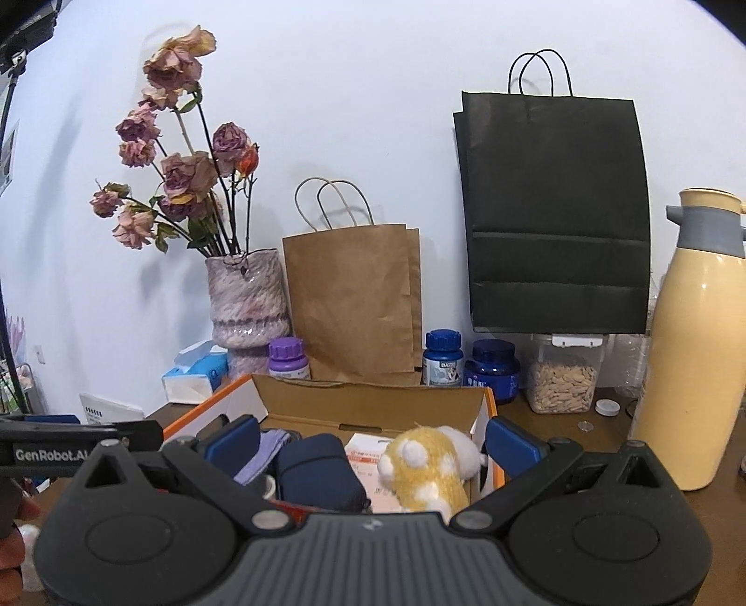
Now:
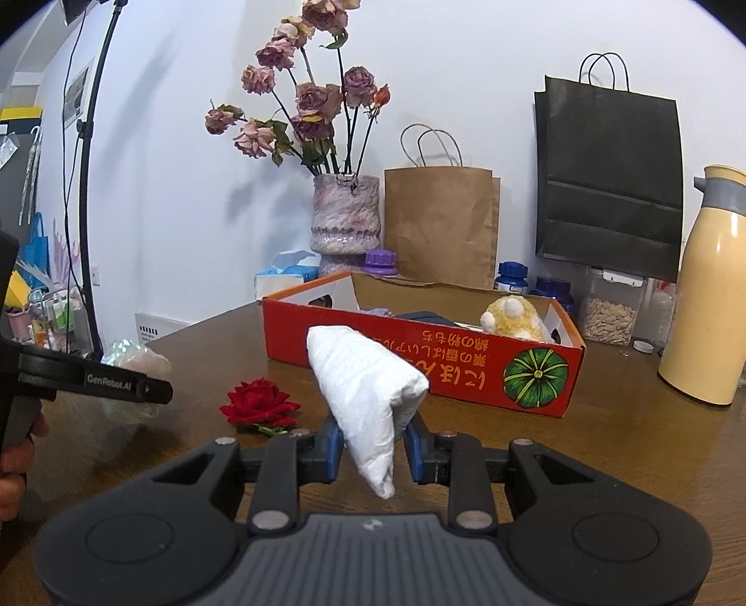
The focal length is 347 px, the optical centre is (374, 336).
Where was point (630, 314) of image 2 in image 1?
[589, 377]
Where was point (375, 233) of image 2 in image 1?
[279, 317]
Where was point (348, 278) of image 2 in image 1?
[248, 383]
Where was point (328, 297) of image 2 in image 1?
[223, 416]
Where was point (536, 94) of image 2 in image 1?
[456, 116]
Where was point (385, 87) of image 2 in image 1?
[252, 149]
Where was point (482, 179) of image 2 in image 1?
[393, 239]
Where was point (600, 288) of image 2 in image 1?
[549, 355]
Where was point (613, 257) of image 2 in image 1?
[564, 318]
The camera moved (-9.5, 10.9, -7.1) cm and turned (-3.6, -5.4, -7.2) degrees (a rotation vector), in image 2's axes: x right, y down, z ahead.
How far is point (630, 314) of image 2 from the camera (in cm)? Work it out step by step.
Match in image 1: (589, 377)
Lens distortion: too large to triangulate
Depth by eye ≈ 46.4 cm
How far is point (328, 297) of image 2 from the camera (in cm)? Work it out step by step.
Match in image 1: (223, 416)
Lens distortion: too large to triangulate
Depth by eye ≈ 48.7 cm
